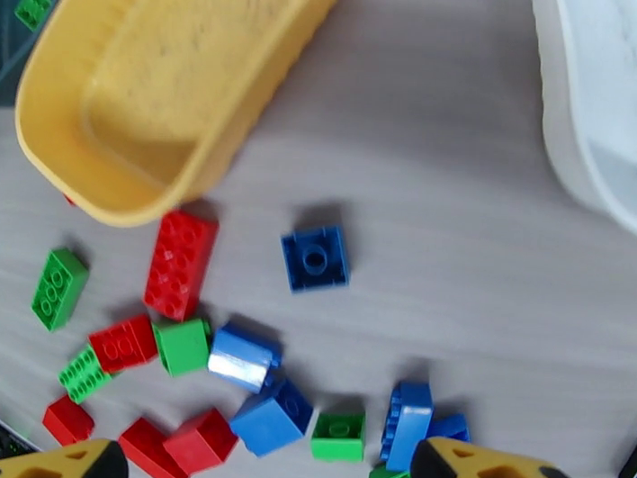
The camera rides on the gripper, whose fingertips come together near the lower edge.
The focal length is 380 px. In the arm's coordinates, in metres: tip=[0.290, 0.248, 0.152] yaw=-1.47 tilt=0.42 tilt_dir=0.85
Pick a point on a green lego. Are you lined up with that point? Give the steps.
Green lego: at (339, 434)
Where the gripper would land: (348, 320)
Gap right in the picture: about 0.001 m
Gap up in the picture: about -0.067 m
Picture right, in the arm's axes = (cos(yaw), sin(yaw)) = (cos(-1.47), sin(-1.47)) = (0.101, -0.995)
Picture up, in the arm's axes = (-sin(yaw), cos(yaw)) = (0.995, 0.101)
Move = gap right * picture right + gap up * picture up = 0.001 * (0.101, -0.995) + (-0.067) * (0.995, 0.101) = (-0.067, -0.008) m
New position = tip + move = (0.290, 0.248) + (-0.067, -0.008) = (0.223, 0.240) m
Length of the move = sqrt((-0.067)^2 + (-0.008)^2) = 0.067 m
Lined up (within 0.02 m)? 0.067 >= 0.02, so no
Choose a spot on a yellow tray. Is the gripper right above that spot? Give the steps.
Yellow tray: at (141, 94)
Where the gripper would land: (348, 320)
Gap right in the picture: about -0.136 m
Gap up in the picture: about 0.151 m
Picture right, in the arm's axes = (cos(yaw), sin(yaw)) = (cos(-1.47), sin(-1.47)) = (0.101, -0.995)
Picture up, in the arm's axes = (-sin(yaw), cos(yaw)) = (0.995, 0.101)
Move = gap right * picture right + gap up * picture up = -0.136 * (0.101, -0.995) + 0.151 * (0.995, 0.101) = (0.137, 0.151) m
New position = tip + move = (0.290, 0.248) + (0.137, 0.151) = (0.427, 0.399) m
Length of the move = sqrt(0.137^2 + 0.151^2) = 0.204 m
Lined up (within 0.02 m)? 0.204 >= 0.02, so no
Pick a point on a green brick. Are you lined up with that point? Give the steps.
Green brick: at (64, 276)
Where the gripper would land: (348, 320)
Gap right in the picture: about -0.206 m
Gap up in the picture: about 0.023 m
Picture right, in the arm's axes = (cos(yaw), sin(yaw)) = (cos(-1.47), sin(-1.47)) = (0.101, -0.995)
Picture up, in the arm's axes = (-sin(yaw), cos(yaw)) = (0.995, 0.101)
Move = gap right * picture right + gap up * picture up = -0.206 * (0.101, -0.995) + 0.023 * (0.995, 0.101) = (0.002, 0.207) m
New position = tip + move = (0.290, 0.248) + (0.002, 0.207) = (0.292, 0.455) m
Length of the move = sqrt(0.002^2 + 0.207^2) = 0.207 m
Lined up (within 0.02 m)? 0.207 >= 0.02, so no
